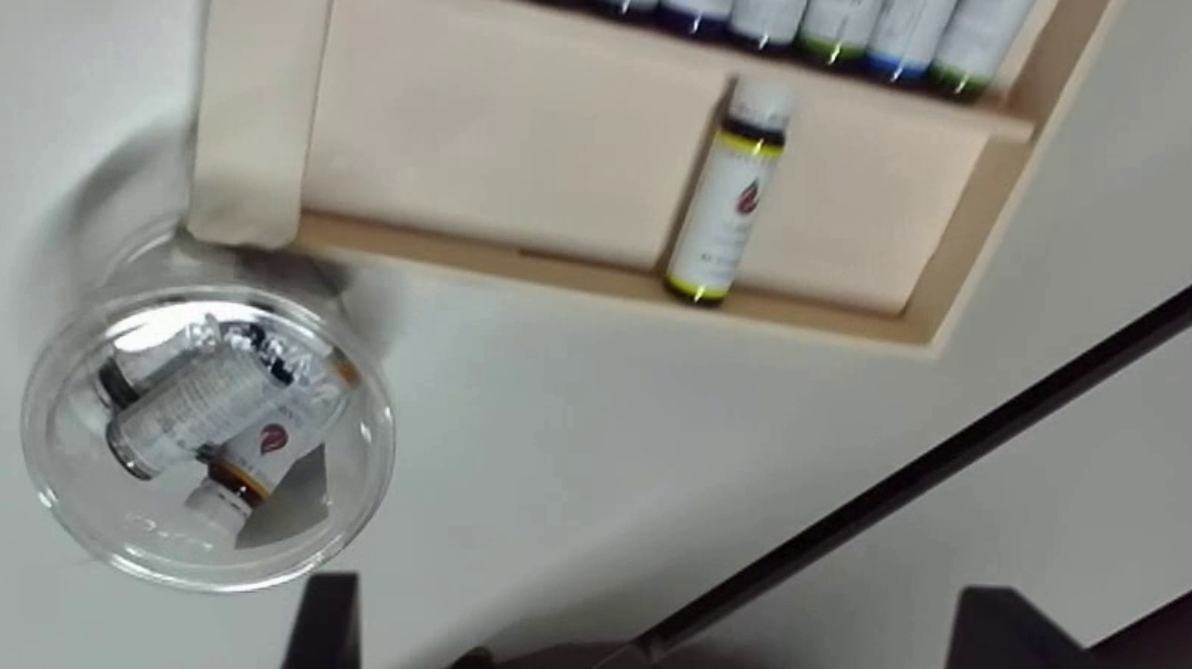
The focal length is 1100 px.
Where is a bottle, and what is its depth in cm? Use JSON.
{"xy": [750, 136], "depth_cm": 37.1}
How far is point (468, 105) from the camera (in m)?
0.372
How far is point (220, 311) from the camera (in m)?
0.344
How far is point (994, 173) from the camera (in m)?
0.395
